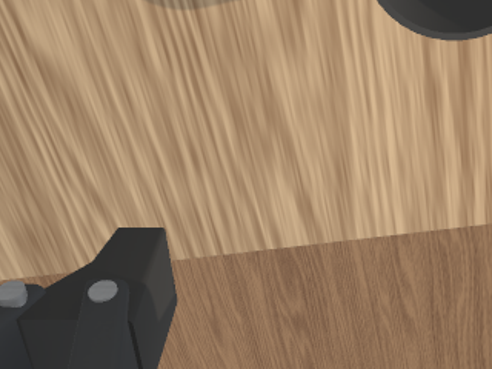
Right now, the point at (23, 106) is 13.4 inches from the gripper tips.
